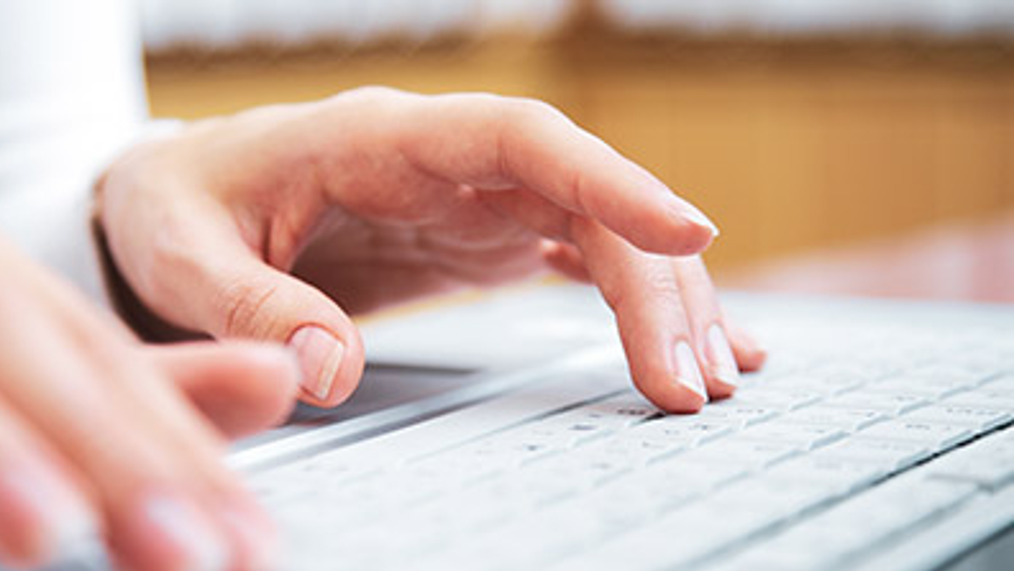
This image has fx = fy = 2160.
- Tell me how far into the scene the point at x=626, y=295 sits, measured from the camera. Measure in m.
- Approximately 0.506 metres.
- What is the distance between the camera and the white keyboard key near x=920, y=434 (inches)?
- Approximately 16.2 inches.
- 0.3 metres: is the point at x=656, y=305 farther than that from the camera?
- Yes.
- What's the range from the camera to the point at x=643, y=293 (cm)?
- Approximately 50.3 centimetres.
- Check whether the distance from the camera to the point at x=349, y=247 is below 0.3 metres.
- No.
